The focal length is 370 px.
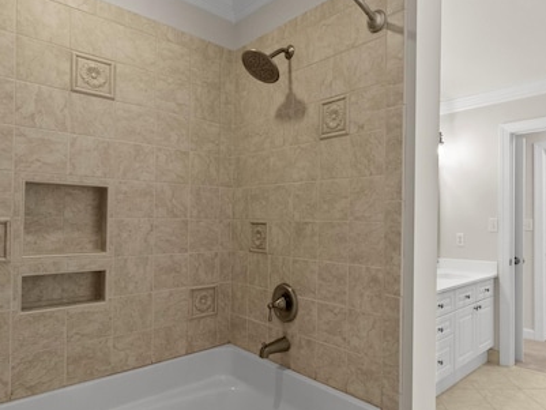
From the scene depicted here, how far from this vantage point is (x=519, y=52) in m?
2.45

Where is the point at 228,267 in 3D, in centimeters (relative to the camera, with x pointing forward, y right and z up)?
(199, -22, -33)

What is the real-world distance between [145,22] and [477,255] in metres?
3.17

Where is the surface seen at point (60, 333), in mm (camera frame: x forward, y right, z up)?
(1564, -796, -493)

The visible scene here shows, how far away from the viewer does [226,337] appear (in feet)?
6.53

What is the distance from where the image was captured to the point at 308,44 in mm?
1585

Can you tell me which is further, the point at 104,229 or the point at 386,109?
the point at 104,229

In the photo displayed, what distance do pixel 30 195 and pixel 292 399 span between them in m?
1.30

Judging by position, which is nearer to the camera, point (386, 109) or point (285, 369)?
point (386, 109)

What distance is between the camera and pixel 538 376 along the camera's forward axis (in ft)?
9.30

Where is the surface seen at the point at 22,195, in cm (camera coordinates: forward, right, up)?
(149, -88, 3)

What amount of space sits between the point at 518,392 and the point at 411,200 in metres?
2.46

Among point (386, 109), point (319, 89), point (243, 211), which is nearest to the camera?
point (386, 109)

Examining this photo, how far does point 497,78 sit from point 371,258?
2.57 metres

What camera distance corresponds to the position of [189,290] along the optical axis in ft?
6.14

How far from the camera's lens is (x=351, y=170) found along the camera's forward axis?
138 cm

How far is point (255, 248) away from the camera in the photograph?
6.07ft

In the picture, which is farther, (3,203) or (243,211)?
(243,211)

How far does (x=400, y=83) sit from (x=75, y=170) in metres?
1.28

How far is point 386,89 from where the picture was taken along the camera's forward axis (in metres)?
1.27

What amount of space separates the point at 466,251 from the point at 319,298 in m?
2.50

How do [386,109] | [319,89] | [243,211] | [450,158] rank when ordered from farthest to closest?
[450,158] > [243,211] > [319,89] > [386,109]

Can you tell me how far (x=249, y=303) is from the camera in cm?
187
